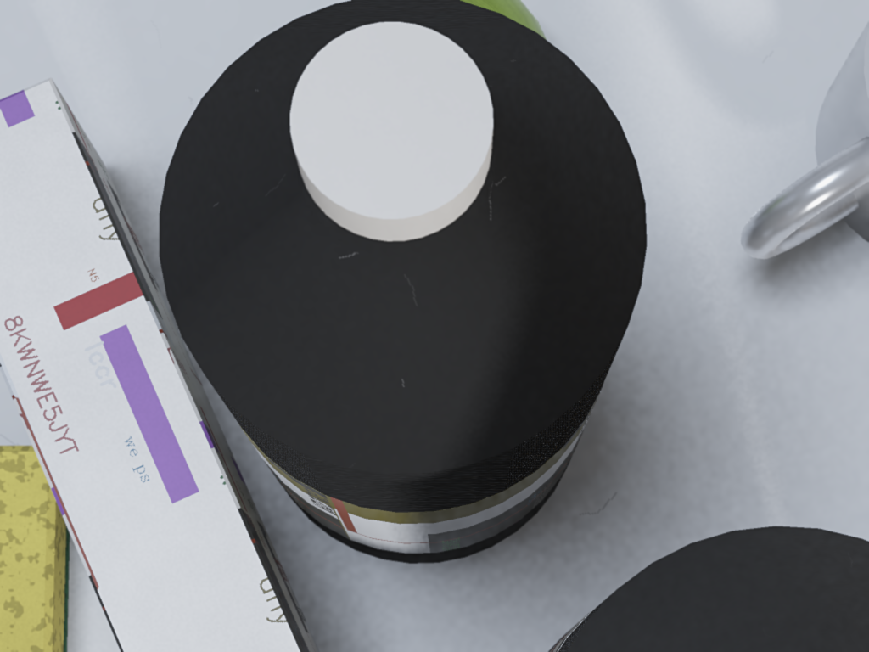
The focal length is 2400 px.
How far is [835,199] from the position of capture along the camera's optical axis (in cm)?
60.0

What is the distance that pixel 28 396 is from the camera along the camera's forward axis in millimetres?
568

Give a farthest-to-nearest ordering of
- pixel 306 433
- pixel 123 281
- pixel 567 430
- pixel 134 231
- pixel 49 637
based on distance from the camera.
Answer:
pixel 134 231 → pixel 49 637 → pixel 123 281 → pixel 567 430 → pixel 306 433

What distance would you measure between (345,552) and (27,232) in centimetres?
13.7

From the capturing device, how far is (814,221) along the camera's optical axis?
2.112ft

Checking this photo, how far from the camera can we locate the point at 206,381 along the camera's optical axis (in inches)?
26.09

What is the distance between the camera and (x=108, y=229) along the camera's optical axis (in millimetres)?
575

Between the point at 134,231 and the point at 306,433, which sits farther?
the point at 134,231

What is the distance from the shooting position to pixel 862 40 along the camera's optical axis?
602 millimetres

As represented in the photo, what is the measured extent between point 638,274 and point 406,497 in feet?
0.24

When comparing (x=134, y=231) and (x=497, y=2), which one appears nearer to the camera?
(x=497, y=2)

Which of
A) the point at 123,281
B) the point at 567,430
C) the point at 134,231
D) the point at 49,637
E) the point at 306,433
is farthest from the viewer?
the point at 134,231

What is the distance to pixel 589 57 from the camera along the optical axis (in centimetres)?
67.7

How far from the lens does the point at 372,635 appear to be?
651 mm

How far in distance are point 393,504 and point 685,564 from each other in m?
0.09

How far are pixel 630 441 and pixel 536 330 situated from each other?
0.26 metres

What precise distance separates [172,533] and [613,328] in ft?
0.57

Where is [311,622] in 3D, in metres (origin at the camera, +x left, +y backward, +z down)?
(0.033, -0.651, 0.080)

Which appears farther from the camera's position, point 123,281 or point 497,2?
point 497,2

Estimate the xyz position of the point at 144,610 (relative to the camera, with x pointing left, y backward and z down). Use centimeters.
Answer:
(6.8, -56.0, 6.6)

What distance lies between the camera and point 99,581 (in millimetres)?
561

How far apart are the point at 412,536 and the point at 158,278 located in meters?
0.14

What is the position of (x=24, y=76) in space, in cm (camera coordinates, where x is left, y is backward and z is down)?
(11.6, -67.7, -7.0)
